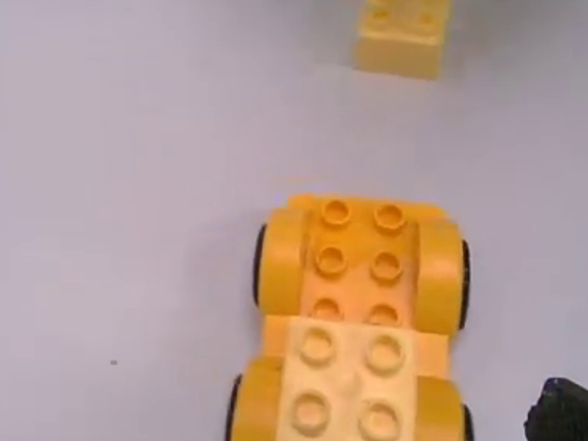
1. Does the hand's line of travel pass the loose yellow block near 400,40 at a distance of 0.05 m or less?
no
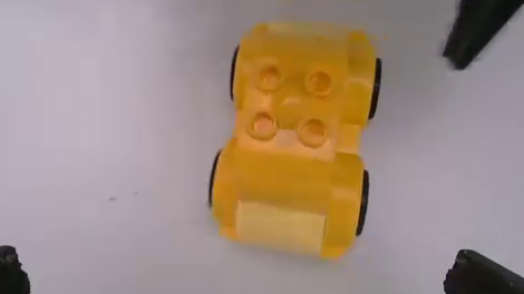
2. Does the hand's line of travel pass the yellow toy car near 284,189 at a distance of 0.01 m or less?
no
